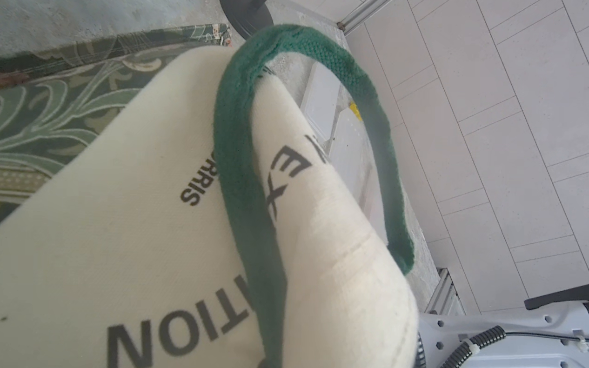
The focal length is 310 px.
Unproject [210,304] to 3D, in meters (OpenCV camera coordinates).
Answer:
(-0.031, 0.041, 0.112)

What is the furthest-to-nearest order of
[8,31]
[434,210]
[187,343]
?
[434,210]
[8,31]
[187,343]

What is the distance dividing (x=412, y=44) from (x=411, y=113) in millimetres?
171

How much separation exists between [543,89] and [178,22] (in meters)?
0.789

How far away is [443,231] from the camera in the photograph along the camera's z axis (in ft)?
3.032

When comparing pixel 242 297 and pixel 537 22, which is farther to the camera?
pixel 537 22

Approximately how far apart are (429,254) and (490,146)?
30.8cm

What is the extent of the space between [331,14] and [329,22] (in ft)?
0.064

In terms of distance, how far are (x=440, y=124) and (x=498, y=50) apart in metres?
0.201

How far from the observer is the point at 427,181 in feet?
3.014

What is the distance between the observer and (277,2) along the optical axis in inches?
26.10

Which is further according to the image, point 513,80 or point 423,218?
point 423,218

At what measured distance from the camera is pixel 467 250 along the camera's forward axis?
89.8 cm

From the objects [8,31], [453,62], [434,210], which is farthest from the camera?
[434,210]

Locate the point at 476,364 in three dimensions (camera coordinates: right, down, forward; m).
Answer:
(0.167, 0.155, 0.286)

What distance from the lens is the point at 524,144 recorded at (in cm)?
77.0

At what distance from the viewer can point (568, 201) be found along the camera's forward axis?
746 millimetres

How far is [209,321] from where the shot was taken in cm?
11.0

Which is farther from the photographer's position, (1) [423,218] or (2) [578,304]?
(1) [423,218]

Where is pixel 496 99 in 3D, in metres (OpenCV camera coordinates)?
(0.497, -0.195, 0.782)

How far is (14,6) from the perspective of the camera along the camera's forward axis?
0.273 meters

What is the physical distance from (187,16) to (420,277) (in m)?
0.703

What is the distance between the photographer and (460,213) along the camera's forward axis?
34.89 inches
